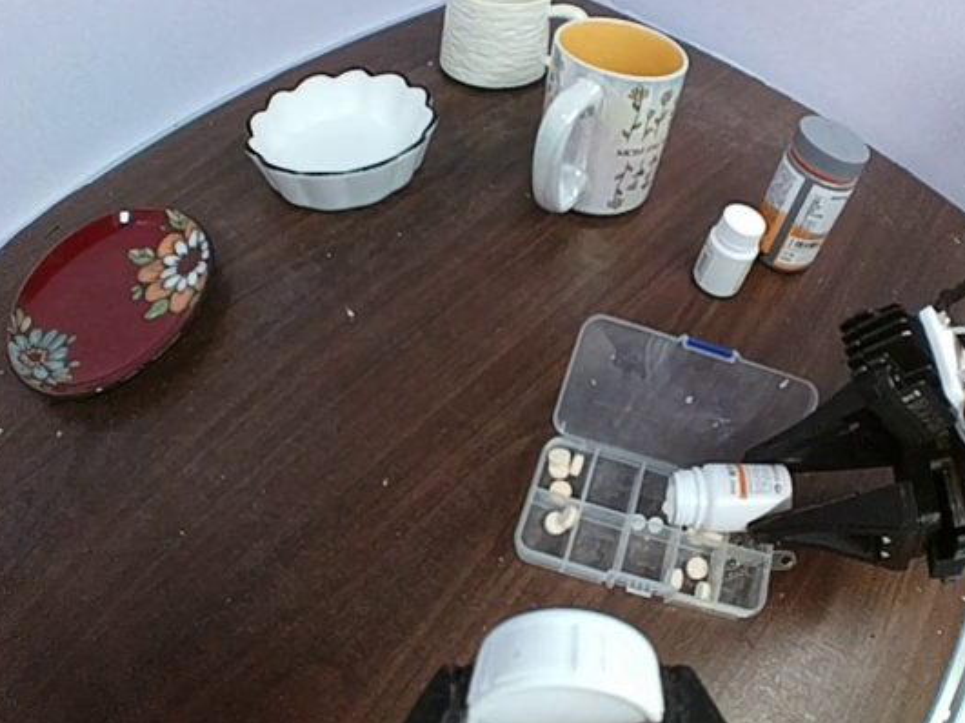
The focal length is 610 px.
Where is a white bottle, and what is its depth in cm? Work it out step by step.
Location: (729, 251)
Opposite edges: (707, 237), (753, 263)
Span in the image = sqrt((753 - 707)^2 + (263 - 237)^2) = 53 px
Physical span ≈ 3.4 cm
Distance = focal length * physical span / span in the image = 610 * 3.4 / 53 = 39.1 cm
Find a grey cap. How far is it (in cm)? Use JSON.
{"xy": [825, 144], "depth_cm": 34.4}
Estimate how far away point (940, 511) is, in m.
0.21
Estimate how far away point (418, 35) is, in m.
0.56
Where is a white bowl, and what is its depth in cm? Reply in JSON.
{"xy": [337, 142], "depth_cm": 42.8}
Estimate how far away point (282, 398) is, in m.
0.32
